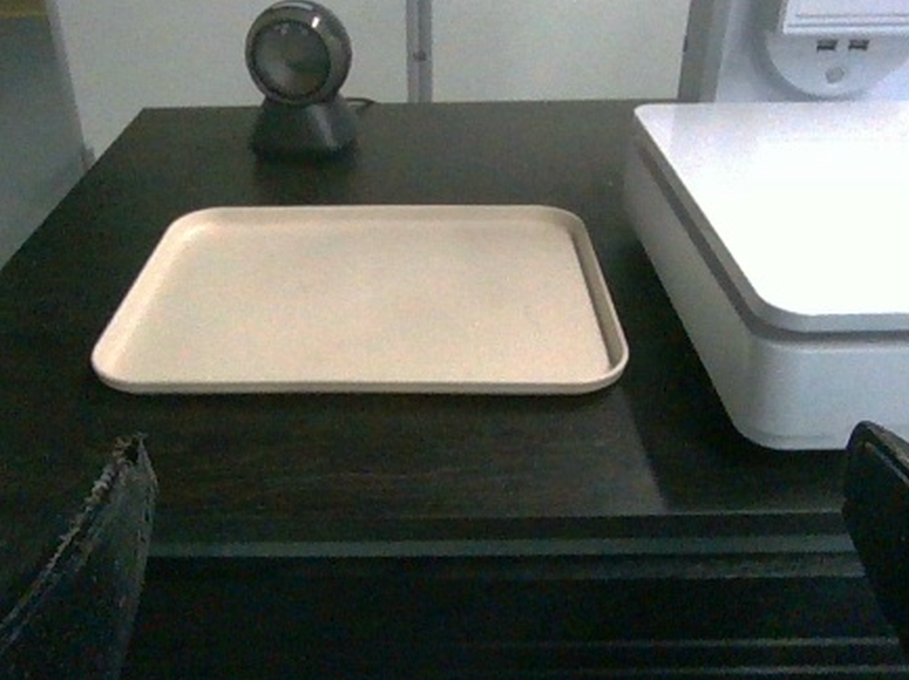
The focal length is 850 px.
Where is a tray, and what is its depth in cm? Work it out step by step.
Position in the image: (256, 300)
Edges: (124, 299), (608, 299)
Apparent size = 608 - 124 = 484 px
Real size ≈ 30.3 cm
Depth = focal length · real size / apparent size = 850 · 30.3 / 484 = 53.2 cm
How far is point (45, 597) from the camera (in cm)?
7.6
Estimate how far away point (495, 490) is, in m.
0.401
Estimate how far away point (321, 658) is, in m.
0.408
